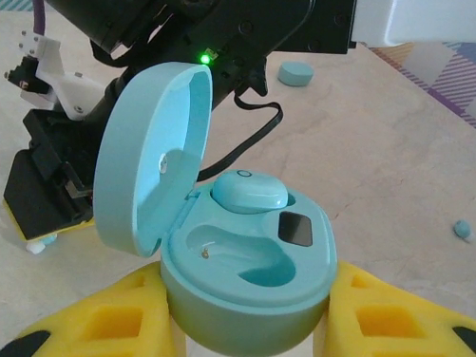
Prompt: What's the real length of the earbud, longest dimension?
Response: It comes to about 2.0 centimetres.

Prompt: Which sits in front relative to the camera, the light-blue charging case or the earbud?
Response: Pretty sure it's the light-blue charging case.

